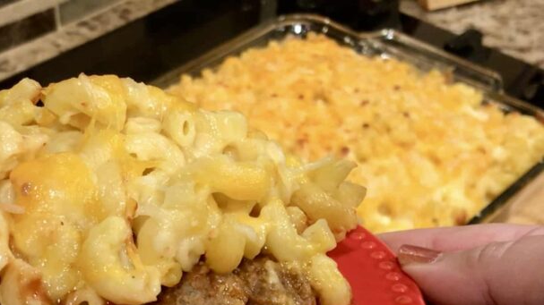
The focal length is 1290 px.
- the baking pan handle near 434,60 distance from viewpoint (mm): 870
